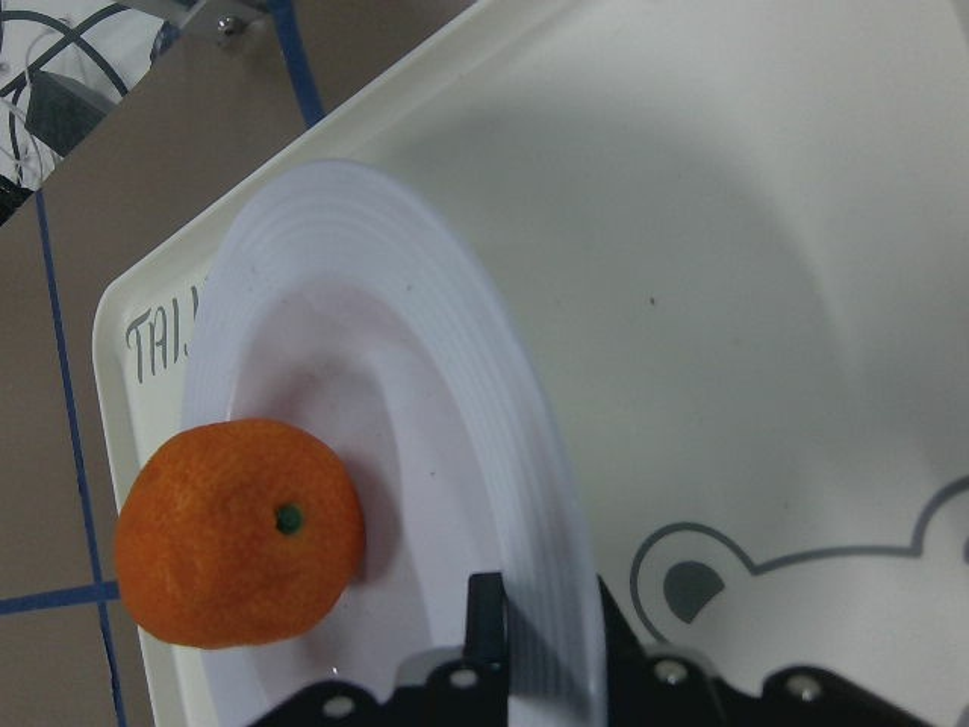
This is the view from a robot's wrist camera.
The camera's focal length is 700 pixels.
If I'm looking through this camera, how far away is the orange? about 191mm
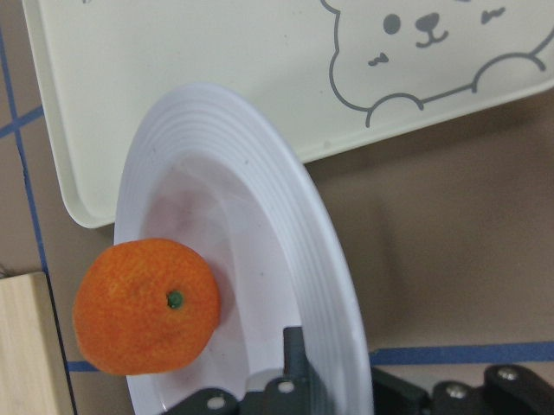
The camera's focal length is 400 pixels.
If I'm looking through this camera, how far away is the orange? about 194mm
